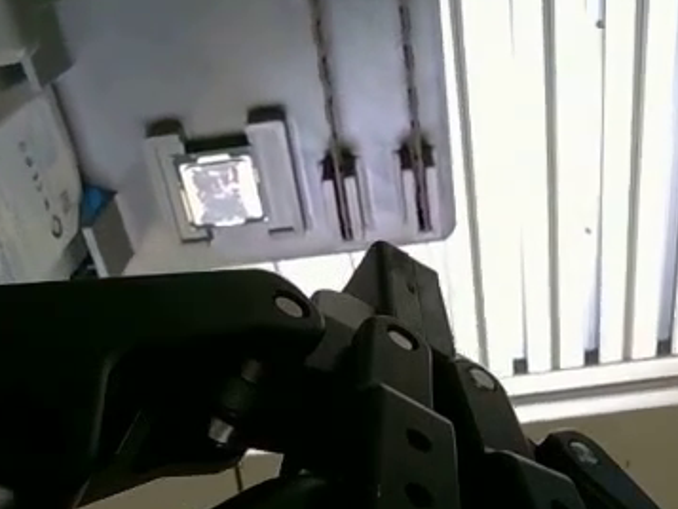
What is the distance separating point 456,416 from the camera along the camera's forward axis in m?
0.113

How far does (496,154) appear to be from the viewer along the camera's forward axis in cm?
35.7

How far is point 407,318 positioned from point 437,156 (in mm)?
221

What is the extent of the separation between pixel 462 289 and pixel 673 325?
119mm

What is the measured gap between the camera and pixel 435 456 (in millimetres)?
90

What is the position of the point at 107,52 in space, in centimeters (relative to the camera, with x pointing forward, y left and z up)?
(33.3, 9.9, 8.6)

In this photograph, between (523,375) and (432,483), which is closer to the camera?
(432,483)

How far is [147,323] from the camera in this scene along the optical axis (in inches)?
3.71

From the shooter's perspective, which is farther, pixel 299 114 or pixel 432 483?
pixel 299 114

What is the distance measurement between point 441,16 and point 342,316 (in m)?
0.226

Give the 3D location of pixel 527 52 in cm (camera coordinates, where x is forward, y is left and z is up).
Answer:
(33.5, -8.3, 8.8)

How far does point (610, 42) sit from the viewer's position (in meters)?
0.332

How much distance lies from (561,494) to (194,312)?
5.4 cm

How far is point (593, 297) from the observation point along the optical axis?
1.290 feet

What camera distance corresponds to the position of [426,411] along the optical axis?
0.099 meters

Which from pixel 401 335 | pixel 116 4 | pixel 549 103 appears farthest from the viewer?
pixel 549 103

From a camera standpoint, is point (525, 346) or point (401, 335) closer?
point (401, 335)

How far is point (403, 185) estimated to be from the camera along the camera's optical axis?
33.4 cm

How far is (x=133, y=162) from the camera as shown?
35.6 centimetres

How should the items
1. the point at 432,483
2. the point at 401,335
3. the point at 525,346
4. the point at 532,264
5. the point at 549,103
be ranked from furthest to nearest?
1. the point at 525,346
2. the point at 532,264
3. the point at 549,103
4. the point at 401,335
5. the point at 432,483

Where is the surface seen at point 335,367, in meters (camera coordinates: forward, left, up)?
(0.114, 0.001, -0.017)

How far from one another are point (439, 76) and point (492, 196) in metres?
0.067

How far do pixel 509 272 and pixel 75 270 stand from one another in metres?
0.211
